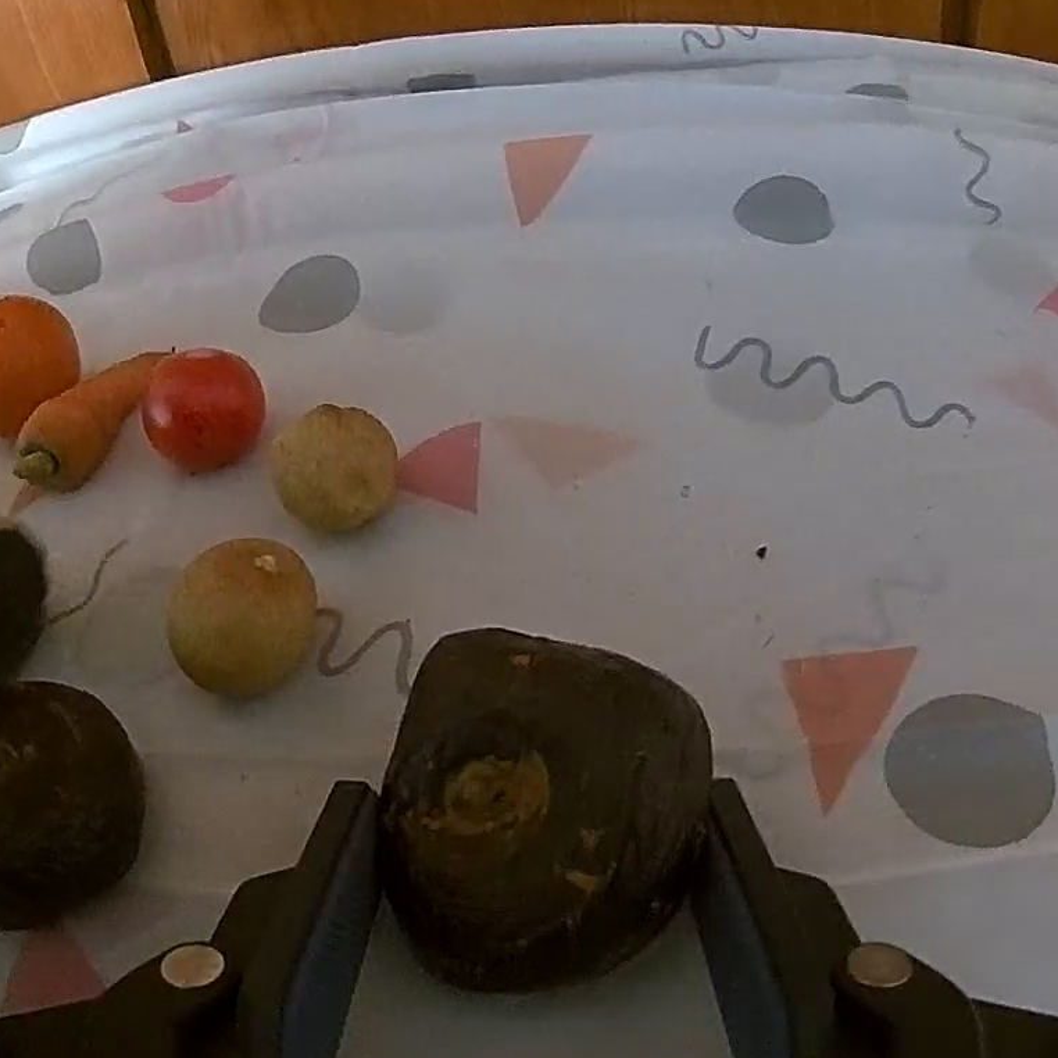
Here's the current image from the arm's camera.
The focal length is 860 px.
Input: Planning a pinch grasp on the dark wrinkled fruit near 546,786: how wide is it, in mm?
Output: about 41mm
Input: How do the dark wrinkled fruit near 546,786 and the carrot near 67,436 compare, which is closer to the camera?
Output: the dark wrinkled fruit
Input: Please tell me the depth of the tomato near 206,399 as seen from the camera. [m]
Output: about 0.176m
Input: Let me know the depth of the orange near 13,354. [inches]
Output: about 7.3in
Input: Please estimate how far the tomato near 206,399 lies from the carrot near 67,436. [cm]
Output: about 3.9cm
